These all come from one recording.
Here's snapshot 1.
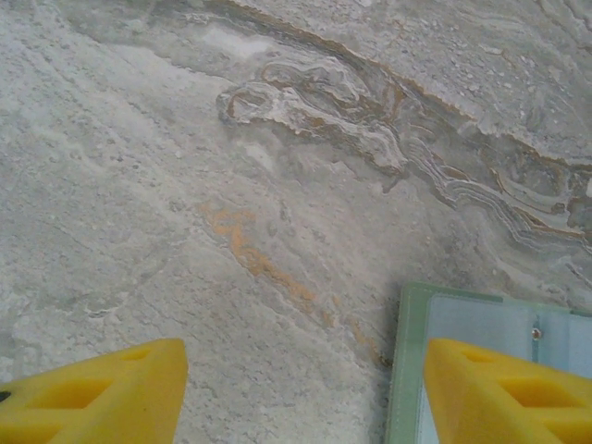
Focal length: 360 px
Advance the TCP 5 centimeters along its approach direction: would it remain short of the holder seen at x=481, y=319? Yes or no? yes
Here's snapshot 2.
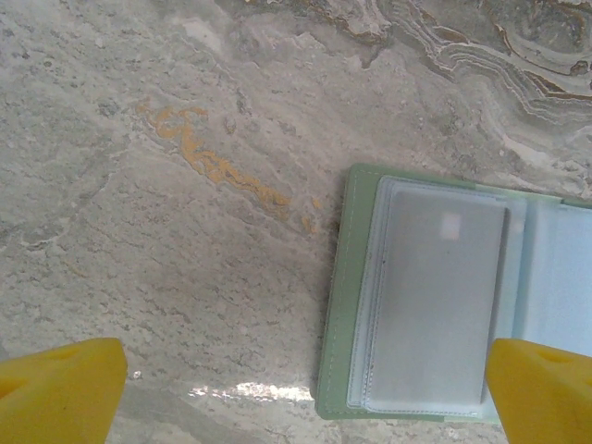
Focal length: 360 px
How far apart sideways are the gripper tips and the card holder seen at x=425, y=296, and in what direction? right by 5.0 centimeters
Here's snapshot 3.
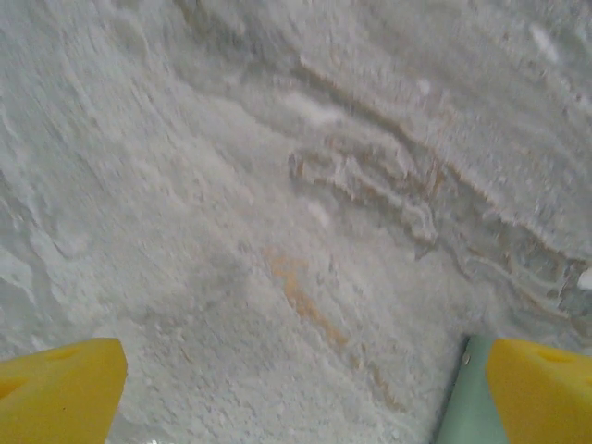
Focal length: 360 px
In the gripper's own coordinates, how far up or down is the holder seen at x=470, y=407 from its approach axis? down by 12.5 centimeters
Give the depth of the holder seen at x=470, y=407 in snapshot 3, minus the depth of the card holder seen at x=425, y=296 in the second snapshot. 7.0 centimeters
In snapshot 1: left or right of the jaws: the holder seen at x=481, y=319 right
